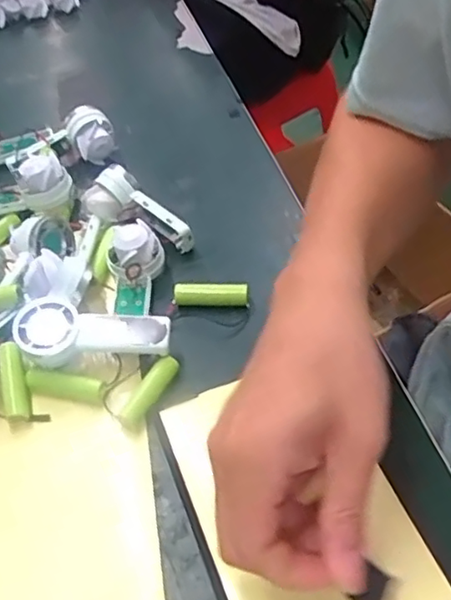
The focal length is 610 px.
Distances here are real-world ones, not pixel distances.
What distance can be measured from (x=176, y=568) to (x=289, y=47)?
890 mm

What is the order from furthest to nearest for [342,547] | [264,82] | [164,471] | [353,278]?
[264,82] > [164,471] > [353,278] > [342,547]

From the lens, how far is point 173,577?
301mm

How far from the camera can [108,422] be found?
366 millimetres

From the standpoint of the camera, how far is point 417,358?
0.483m

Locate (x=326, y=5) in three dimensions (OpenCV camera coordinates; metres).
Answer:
(0.163, -0.470, 0.992)

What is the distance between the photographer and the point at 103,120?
0.523 meters

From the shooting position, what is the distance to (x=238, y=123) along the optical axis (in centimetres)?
56.1

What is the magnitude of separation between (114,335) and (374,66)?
0.215 m

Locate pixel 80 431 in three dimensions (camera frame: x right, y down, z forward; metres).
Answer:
(-0.087, 0.079, 0.364)

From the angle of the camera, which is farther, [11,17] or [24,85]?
[11,17]

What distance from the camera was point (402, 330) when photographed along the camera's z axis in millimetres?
502

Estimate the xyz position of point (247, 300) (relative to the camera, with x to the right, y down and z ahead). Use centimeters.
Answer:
(1.5, 0.0, 41.1)

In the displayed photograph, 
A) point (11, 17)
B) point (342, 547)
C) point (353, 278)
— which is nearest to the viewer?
point (342, 547)

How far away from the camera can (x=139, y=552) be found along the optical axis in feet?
1.022

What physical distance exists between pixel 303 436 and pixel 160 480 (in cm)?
12.5

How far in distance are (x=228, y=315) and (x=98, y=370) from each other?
9.3 cm

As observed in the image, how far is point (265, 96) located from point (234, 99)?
0.517m

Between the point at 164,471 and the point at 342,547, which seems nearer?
the point at 342,547

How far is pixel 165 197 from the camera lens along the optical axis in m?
0.498

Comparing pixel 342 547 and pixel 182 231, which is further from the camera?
pixel 182 231

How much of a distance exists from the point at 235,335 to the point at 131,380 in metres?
0.074

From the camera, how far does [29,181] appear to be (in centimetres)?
45.2
